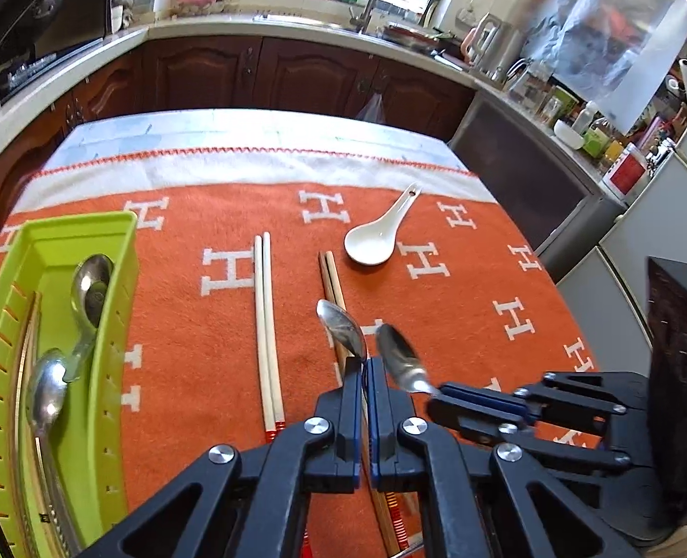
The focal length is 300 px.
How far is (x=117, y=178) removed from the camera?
243 mm

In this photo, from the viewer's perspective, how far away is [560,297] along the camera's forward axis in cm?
32.5

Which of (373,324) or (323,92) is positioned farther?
(323,92)

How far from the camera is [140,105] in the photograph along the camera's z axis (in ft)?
2.119

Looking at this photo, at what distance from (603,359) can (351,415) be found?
728mm

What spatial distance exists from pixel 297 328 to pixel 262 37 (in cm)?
85.4

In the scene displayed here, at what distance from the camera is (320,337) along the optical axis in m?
0.205

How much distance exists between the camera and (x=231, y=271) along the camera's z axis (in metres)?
0.218

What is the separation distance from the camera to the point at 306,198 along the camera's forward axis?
29.1 centimetres

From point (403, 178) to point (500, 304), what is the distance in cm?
20.1

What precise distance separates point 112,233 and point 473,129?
1.076 meters

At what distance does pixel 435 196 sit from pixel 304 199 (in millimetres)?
176

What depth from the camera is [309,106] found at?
2.803 ft

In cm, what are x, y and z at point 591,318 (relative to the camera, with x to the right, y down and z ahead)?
(58.5, 8.9, 53.7)

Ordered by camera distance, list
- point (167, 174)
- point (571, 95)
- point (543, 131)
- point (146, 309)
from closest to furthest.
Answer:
point (146, 309) < point (167, 174) < point (543, 131) < point (571, 95)

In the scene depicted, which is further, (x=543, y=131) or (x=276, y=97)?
(x=276, y=97)

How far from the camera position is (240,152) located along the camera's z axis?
315 millimetres

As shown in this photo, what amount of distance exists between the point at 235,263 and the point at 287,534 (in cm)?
20.4

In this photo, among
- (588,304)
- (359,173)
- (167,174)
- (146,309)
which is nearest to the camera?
(146,309)

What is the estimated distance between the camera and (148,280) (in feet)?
0.630

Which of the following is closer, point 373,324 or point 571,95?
point 373,324

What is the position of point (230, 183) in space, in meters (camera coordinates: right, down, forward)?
(-0.113, -0.096, 0.278)

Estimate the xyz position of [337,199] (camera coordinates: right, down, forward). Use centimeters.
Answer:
(-0.7, -8.2, 30.5)
